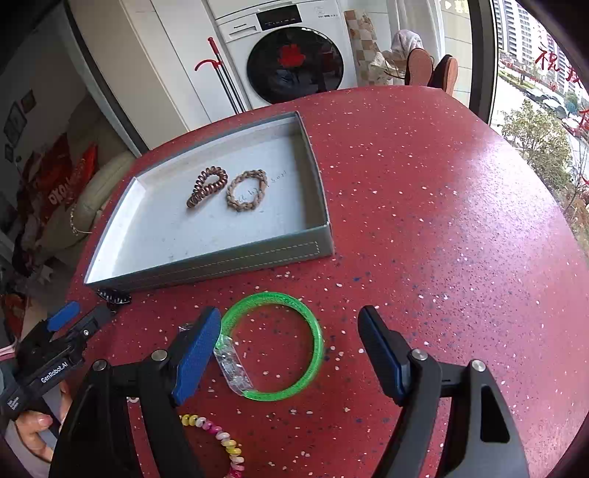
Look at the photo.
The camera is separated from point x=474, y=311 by 4.6 inches.
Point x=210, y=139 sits 11.5 inches from the camera.
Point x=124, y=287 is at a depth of 7.9 inches.
